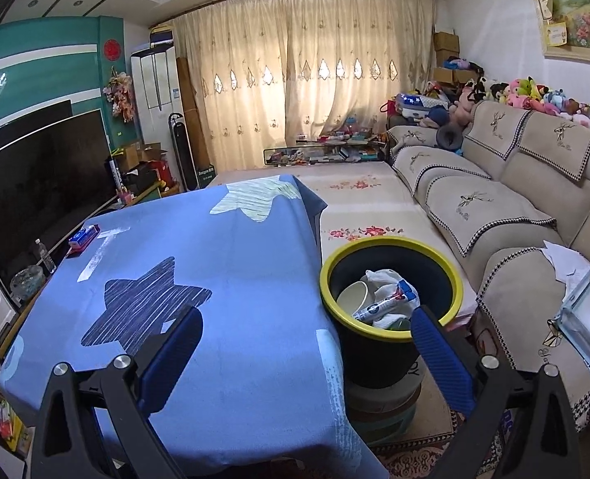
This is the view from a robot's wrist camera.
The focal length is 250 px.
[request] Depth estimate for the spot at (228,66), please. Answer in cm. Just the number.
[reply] 233.0
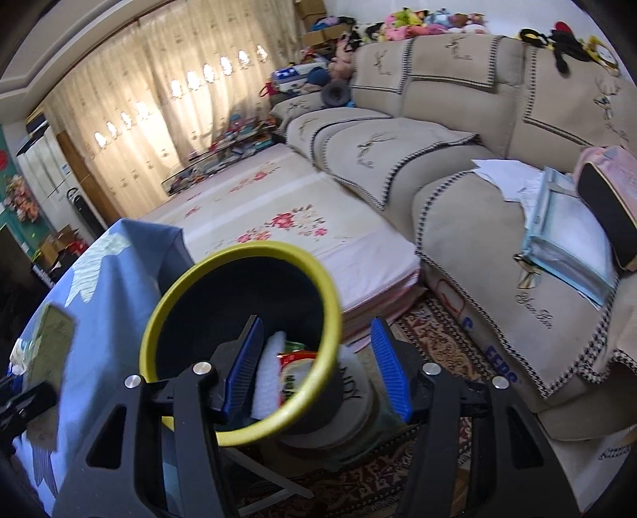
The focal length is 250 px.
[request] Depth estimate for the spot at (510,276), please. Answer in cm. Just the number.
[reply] 40.8
